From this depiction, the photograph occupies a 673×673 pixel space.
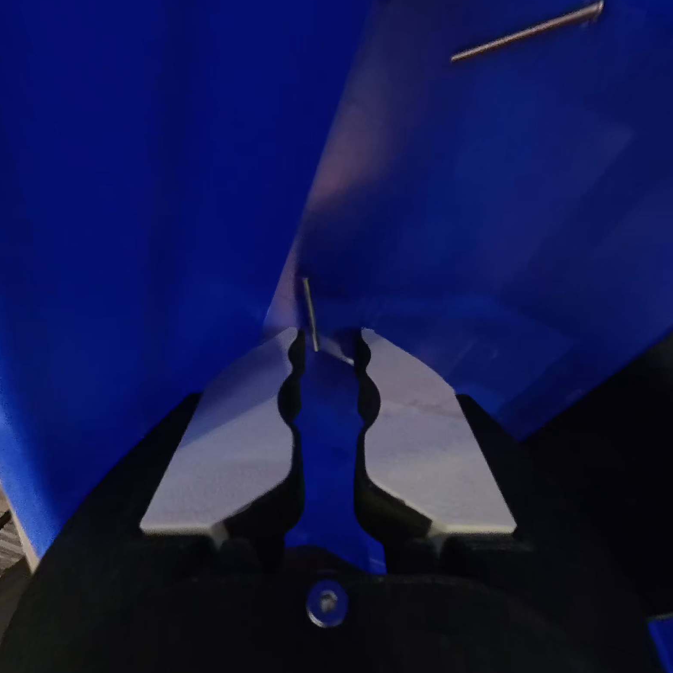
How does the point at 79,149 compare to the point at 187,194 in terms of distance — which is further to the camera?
the point at 187,194

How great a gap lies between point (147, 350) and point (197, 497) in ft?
0.102

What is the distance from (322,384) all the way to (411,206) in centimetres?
8.9

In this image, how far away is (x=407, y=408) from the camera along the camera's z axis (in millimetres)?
88

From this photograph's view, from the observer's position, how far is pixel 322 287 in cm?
13.9

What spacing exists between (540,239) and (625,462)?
8.0 cm

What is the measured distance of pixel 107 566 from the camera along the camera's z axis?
0.053 m

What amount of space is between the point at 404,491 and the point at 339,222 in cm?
9.1

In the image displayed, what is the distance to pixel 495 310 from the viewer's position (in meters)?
0.132

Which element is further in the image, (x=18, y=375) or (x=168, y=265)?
(x=168, y=265)

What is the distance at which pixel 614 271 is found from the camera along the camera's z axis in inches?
4.60

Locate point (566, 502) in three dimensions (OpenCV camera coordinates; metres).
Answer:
(0.044, 0.032, 0.066)

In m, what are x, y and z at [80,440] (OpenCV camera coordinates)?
(-0.047, 0.019, 0.062)

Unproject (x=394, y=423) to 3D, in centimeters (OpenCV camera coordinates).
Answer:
(1.4, 2.1, 8.3)

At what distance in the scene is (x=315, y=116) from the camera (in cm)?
9.6

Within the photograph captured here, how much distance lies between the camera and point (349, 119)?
4.23 inches

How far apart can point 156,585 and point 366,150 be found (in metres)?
0.118

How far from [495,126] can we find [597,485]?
0.122 m

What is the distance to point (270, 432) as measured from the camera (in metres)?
0.080

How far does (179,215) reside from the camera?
0.061 m
